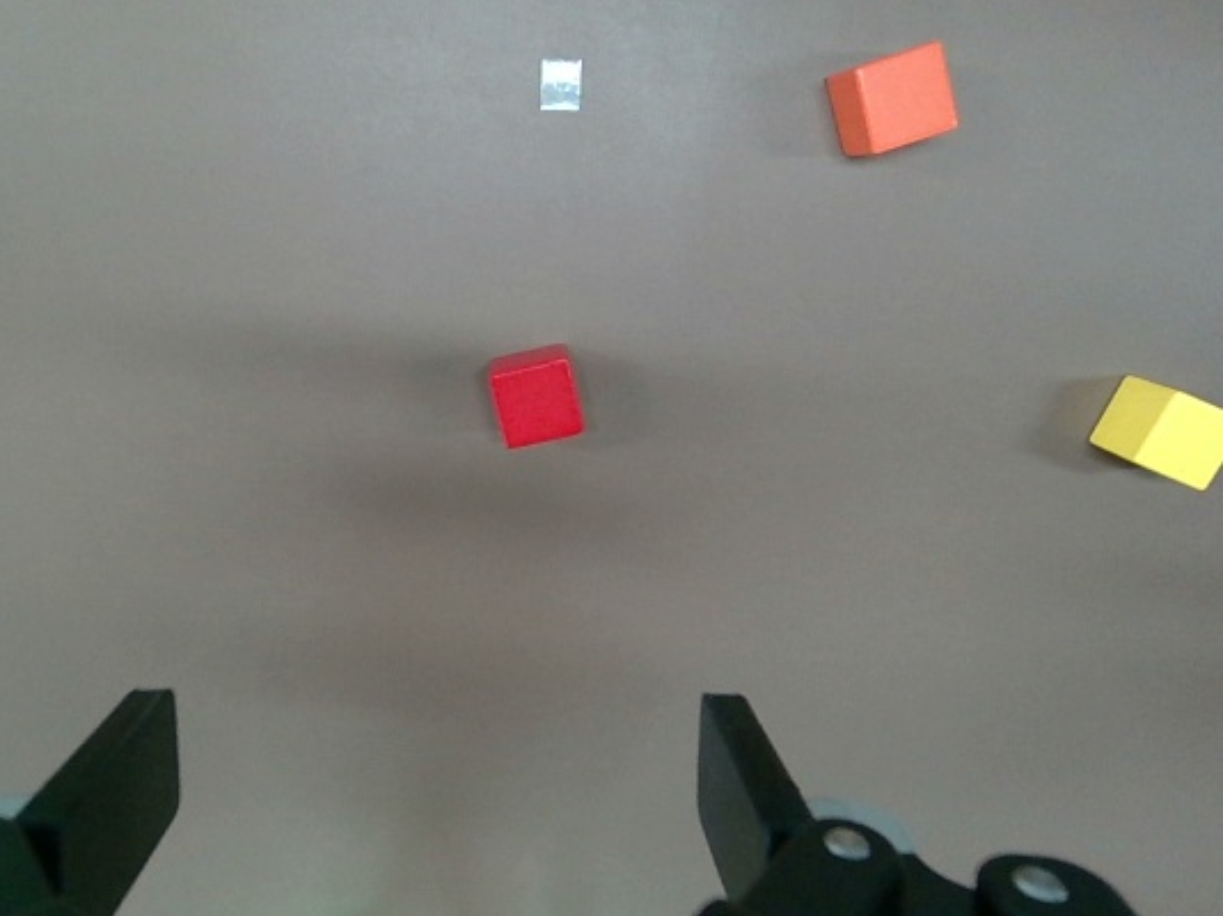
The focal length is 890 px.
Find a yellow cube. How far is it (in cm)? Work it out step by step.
Position in the image: (1160, 431)
Edge pixels: (1147, 471), (1179, 390)
Apparent span = √((1179 − 1147)² + (471 − 390)²) = 87 px
Physical span ≈ 5.2 cm
Distance = focal length × physical span / apparent span = 890 × 5.2 / 87 = 53.2 cm
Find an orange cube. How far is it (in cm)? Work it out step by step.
Position in the image: (894, 99)
Edge pixels: (879, 57), (906, 145)
Apparent span = √((906 − 879)² + (145 − 57)²) = 92 px
Physical span ≈ 5.1 cm
Distance = focal length × physical span / apparent span = 890 × 5.1 / 92 = 49.3 cm
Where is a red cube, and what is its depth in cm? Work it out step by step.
Position in the image: (534, 399)
Edge pixels: (493, 406), (578, 387)
Apparent span = √((578 − 493)² + (406 − 387)²) = 87 px
Physical span ≈ 5.2 cm
Distance = focal length × physical span / apparent span = 890 × 5.2 / 87 = 53.2 cm
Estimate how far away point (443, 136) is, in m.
0.55
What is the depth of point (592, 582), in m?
0.61
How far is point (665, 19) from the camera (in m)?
0.53
